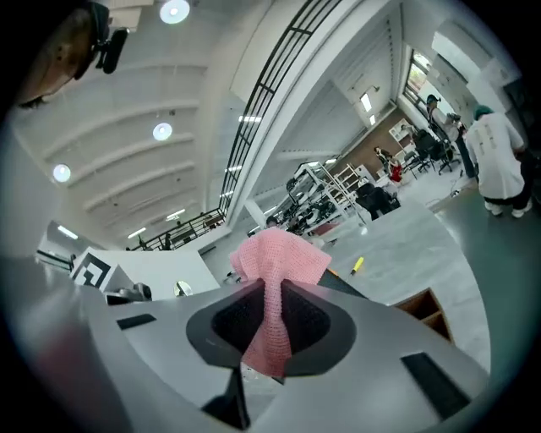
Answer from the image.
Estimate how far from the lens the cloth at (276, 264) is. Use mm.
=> 101
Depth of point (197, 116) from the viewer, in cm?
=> 366.2
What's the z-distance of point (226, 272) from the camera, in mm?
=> 5054
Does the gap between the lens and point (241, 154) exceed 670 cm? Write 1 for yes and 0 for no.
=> 0
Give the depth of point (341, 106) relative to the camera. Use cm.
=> 239.4
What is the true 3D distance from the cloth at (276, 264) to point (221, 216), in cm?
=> 614.2
